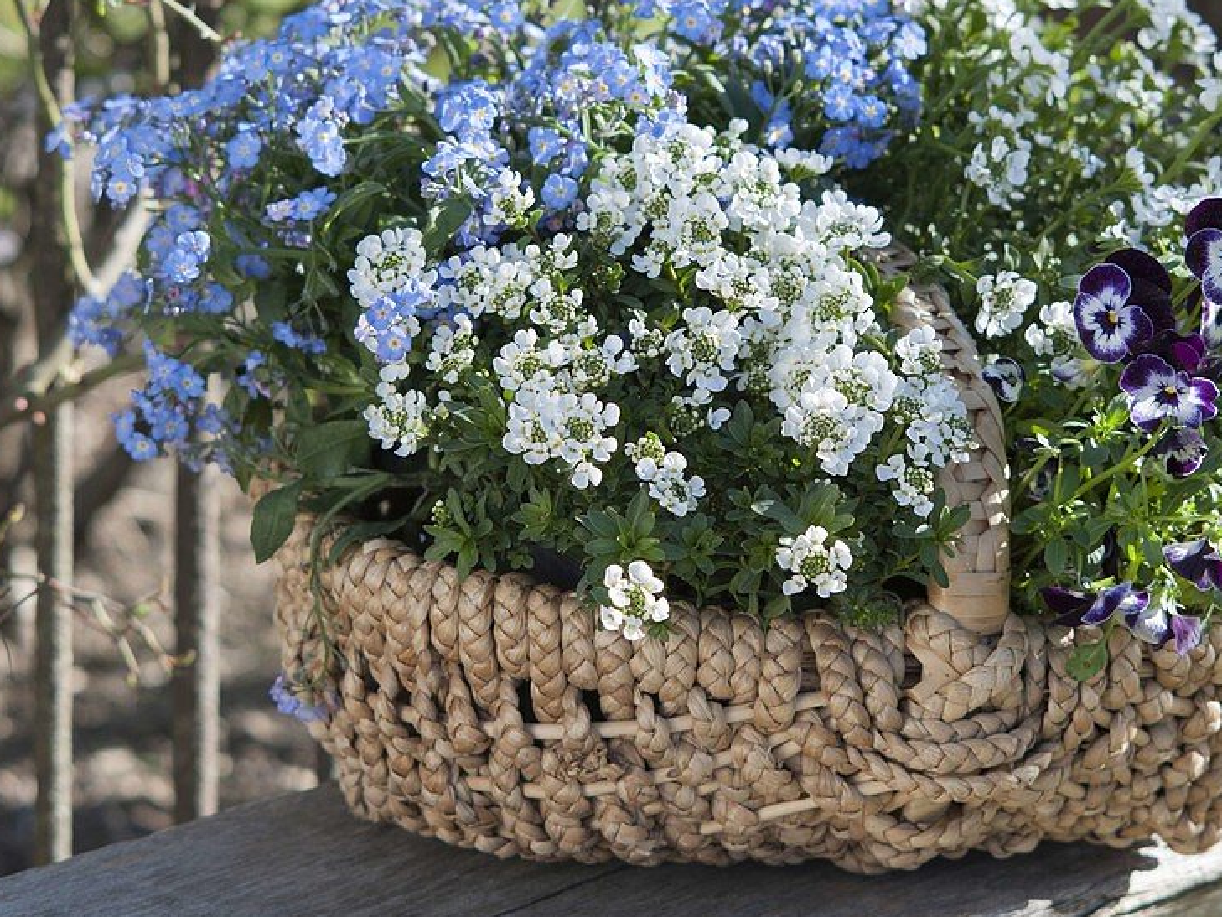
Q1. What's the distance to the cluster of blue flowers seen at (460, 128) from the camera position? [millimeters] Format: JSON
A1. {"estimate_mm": 1147}

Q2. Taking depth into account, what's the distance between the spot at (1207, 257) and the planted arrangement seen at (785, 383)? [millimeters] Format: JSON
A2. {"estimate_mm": 152}

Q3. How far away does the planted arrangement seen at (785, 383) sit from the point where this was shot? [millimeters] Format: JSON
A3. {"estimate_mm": 1104}

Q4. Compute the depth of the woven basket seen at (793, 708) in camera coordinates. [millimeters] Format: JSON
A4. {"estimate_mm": 1128}

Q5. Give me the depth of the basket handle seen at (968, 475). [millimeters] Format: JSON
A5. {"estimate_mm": 1120}

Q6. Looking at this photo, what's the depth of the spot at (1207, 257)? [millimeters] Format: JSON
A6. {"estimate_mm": 1111}

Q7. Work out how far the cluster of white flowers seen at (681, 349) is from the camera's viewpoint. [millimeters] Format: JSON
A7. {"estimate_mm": 1113}

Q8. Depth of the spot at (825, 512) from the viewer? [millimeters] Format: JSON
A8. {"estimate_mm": 1095}

